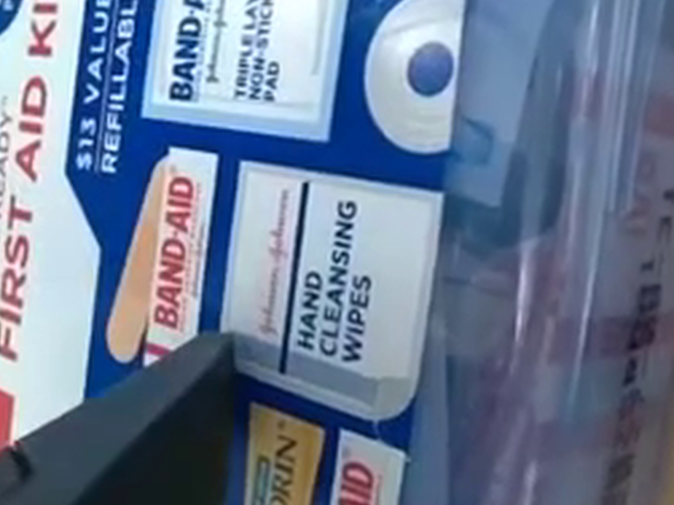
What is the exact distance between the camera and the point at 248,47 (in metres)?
0.106

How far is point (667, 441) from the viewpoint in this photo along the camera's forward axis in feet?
0.364

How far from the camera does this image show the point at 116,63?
4.76 inches

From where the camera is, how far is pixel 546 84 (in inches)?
3.26

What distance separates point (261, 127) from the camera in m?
0.104

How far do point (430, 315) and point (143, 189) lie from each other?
47mm

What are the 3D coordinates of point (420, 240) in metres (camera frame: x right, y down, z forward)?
(0.009, -0.001, 0.091)

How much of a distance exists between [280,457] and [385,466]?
0.014 m

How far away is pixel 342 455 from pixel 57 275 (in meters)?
0.055

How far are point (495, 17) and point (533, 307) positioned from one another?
1.15 inches

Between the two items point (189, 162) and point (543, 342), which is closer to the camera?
point (543, 342)

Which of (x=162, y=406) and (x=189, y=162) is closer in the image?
(x=162, y=406)

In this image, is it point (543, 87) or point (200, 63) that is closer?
point (543, 87)

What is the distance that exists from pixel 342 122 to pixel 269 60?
0.044ft

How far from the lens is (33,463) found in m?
0.073

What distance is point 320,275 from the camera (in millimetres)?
99

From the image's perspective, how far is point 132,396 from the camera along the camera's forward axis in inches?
3.43

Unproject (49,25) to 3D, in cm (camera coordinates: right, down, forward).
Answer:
(-4.1, -3.3, 13.1)

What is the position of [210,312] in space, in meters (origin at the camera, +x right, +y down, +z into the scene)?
(-0.015, 0.007, 0.109)

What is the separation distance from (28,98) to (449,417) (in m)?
0.082

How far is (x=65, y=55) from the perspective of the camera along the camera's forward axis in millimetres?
128
